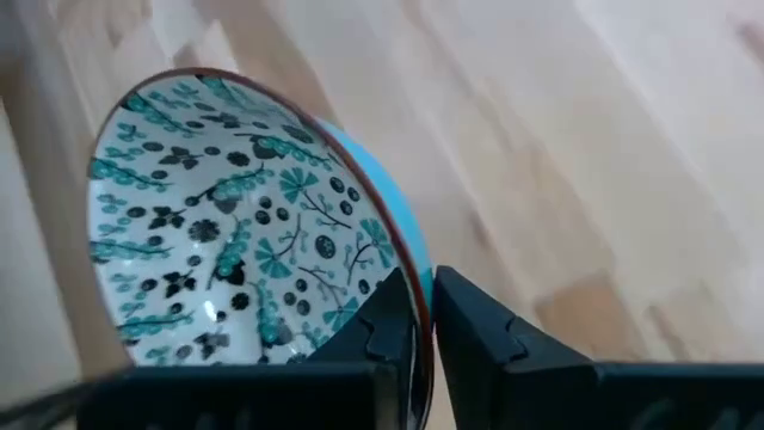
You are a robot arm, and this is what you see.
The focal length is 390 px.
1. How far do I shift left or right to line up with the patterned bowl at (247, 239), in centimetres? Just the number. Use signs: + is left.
6.5
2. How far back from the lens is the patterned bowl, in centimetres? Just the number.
14.9
